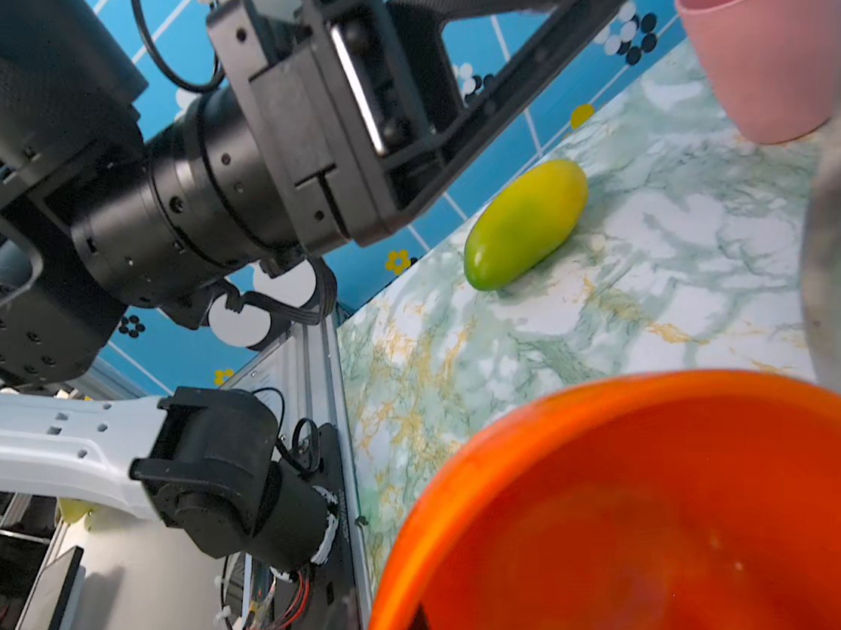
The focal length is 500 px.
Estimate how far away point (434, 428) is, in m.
0.393
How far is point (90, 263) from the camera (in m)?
0.206
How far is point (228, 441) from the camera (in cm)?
32.0
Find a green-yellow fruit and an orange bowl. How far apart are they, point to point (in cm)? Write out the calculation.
Green-yellow fruit: pixel (523, 227), depth ≈ 39.7 cm
Orange bowl: pixel (695, 566), depth ≈ 11.5 cm
Difference in the image plane ≈ 14.3 cm
Depth difference = 39.7 - 11.5 = 28.2 cm
Straight-line distance = √(difference in the image plane² + depth difference²) = √(14.3² + 28.2²) = 31.6 cm
